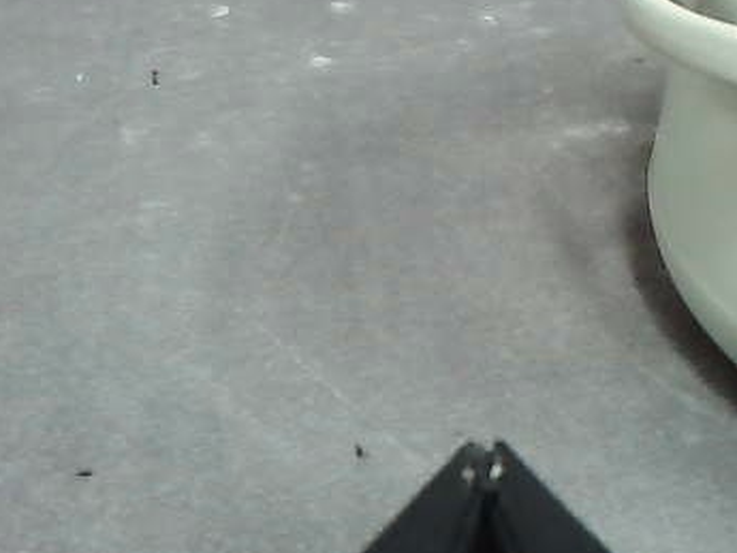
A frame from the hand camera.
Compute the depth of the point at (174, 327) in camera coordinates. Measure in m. ~0.318 metres
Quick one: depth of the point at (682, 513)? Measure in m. ~0.247 metres
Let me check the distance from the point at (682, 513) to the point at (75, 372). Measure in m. ~0.181 metres
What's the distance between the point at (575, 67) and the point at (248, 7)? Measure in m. ~0.186 metres
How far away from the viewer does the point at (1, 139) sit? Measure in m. ~0.422 metres
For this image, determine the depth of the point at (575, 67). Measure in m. ~0.471 metres
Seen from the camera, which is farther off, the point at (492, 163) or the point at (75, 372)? The point at (492, 163)
